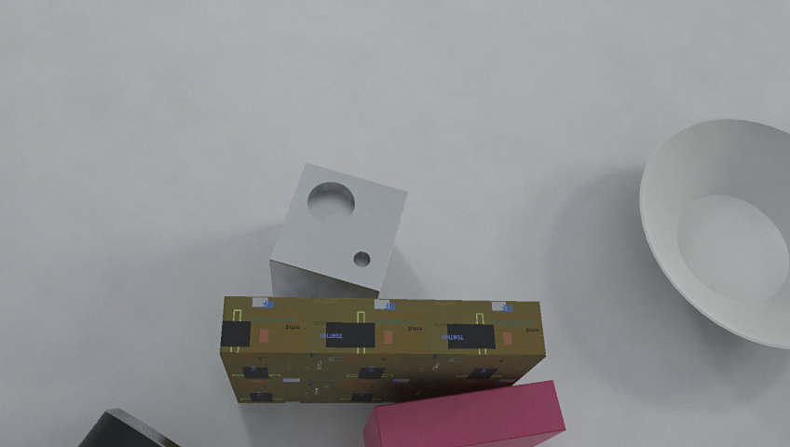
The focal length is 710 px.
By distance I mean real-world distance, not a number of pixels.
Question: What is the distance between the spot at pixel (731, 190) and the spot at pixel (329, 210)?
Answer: approx. 32 centimetres

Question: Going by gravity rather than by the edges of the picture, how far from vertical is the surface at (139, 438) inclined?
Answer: approx. 83°

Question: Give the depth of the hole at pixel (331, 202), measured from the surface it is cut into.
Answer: approx. 1 centimetre

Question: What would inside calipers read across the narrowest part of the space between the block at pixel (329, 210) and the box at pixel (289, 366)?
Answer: approx. 2 centimetres

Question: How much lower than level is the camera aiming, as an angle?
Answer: approx. 63°

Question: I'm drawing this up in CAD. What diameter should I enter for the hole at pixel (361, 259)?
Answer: approx. 1 centimetre

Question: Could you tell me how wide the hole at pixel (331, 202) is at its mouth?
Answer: approx. 3 centimetres

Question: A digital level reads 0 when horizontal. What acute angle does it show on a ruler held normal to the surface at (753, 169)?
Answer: approx. 51°

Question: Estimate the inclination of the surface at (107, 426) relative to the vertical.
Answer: approx. 50°

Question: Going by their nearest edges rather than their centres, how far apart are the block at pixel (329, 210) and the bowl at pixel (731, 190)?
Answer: approx. 17 centimetres

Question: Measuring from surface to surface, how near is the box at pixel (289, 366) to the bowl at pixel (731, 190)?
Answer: approx. 12 centimetres

